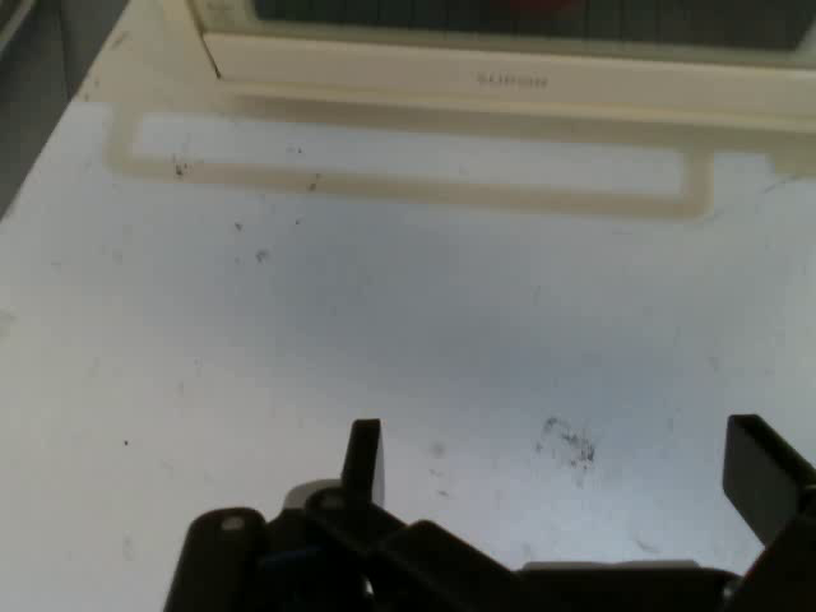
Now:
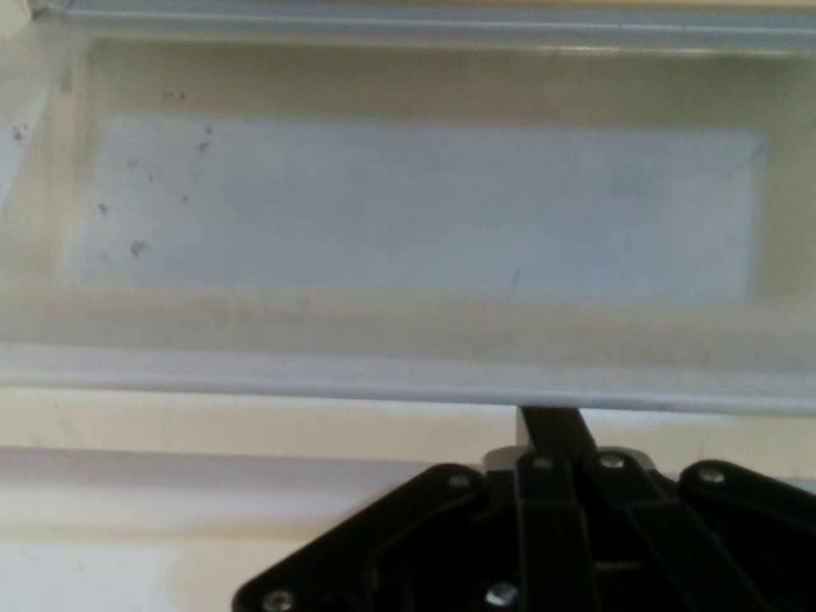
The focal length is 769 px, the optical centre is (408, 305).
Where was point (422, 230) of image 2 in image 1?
[475, 242]
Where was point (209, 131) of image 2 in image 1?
[322, 168]
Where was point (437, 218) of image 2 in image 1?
[487, 235]
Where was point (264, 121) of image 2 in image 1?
[362, 162]
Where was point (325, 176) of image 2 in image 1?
[405, 202]
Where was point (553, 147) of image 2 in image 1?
[575, 188]
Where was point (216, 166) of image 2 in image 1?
[325, 192]
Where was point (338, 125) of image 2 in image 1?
[416, 166]
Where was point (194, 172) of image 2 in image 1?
[309, 196]
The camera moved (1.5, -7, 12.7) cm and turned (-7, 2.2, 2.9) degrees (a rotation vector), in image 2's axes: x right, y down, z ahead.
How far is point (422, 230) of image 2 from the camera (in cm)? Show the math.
Match in image 1: (475, 242)
Lens distortion: small
With the camera's turn undone = (475, 242) rotated by (7, -2.2, -2.9) degrees = (441, 144)
Shift in y = 144 - 230 = -86 px
Pixels from centre = 144 - 305 = -161 px
Depth = (focal length * move down - pixels from centre * move ahead) / shift = (769 * (-7) - (-161) * 12.7) / (-86) = (-5383 - (-2044.7)) / (-86) = -3338.3 / (-86) = 38.8 cm
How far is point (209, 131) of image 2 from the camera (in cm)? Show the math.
Match in image 1: (322, 168)
Lens distortion: small
With the camera's turn undone = (322, 168) rotated by (7, -2.2, -2.9) degrees = (279, 73)
Shift in x = 279 - 209 = 70 px
Pixels from centre = 279 - 408 = -129 px
Depth = (focal length * move right - pixels from centre * move ahead) / shift = (769 * 1.5 - (-129) * 12.7) / 70 = (1153.5 - (-1638.3)) / 70 = 2791.8 / 70 = 39.9 cm
